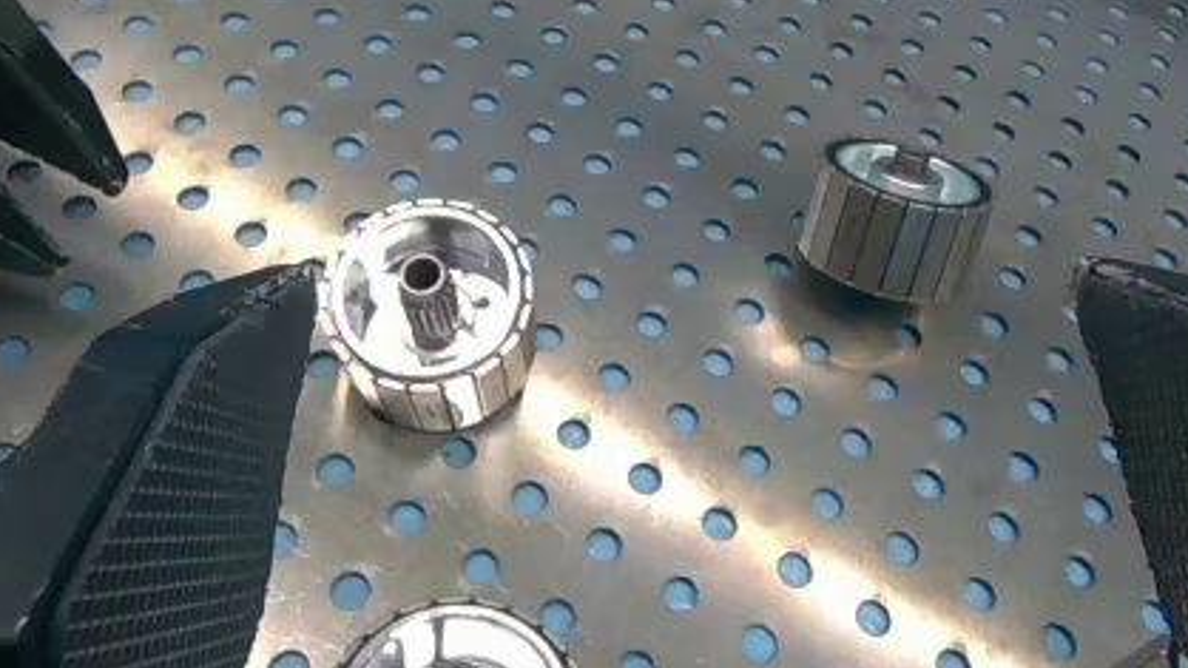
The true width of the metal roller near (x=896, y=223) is 0.034 m.
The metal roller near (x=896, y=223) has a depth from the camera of 0.222 m.
